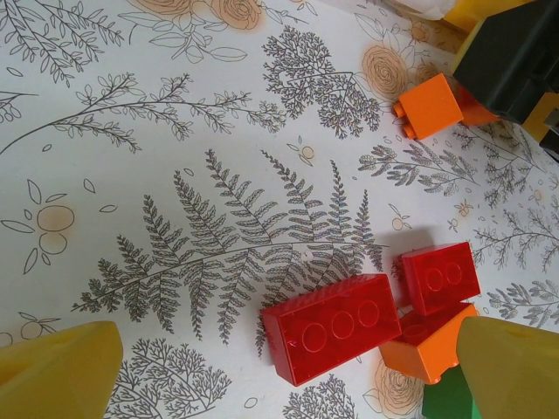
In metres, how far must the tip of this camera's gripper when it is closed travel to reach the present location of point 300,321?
0.060

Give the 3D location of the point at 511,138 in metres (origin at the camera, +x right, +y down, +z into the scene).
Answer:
(0.191, -0.060, 0.281)

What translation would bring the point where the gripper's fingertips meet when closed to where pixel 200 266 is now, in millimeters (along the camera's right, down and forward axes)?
(-40, -8, 64)

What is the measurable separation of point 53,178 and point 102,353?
0.087m

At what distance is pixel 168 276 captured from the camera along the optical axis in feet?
0.497

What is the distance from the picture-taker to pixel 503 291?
0.245 m

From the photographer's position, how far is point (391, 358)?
18.5 centimetres

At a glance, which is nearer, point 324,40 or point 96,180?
point 96,180

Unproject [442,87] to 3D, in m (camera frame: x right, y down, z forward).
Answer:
(0.098, -0.075, 0.207)

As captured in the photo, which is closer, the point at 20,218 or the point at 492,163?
the point at 20,218

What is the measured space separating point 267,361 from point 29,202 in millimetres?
125

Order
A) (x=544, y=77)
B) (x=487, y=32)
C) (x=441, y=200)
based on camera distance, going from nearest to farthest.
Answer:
(x=544, y=77)
(x=487, y=32)
(x=441, y=200)

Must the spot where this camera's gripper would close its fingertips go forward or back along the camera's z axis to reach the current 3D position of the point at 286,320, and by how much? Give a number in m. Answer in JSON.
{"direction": "forward", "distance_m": 0.055}

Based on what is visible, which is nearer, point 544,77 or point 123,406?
point 123,406

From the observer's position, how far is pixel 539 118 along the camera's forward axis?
0.791ft

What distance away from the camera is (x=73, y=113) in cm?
14.6

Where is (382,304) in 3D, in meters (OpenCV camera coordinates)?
(0.050, 0.047, 0.170)

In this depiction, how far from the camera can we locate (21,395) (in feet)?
0.200

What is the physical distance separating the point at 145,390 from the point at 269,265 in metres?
0.076

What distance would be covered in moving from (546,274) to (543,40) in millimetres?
183

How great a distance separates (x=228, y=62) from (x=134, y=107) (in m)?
0.056

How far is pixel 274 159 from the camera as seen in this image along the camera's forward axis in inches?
7.24

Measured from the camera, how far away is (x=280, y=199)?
181mm

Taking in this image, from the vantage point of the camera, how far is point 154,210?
15.4 centimetres

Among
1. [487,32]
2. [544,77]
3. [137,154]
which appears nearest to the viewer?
[137,154]

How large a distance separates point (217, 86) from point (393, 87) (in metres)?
0.124

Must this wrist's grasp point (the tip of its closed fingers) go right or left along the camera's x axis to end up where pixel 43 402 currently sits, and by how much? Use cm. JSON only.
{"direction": "left", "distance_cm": 4.9}
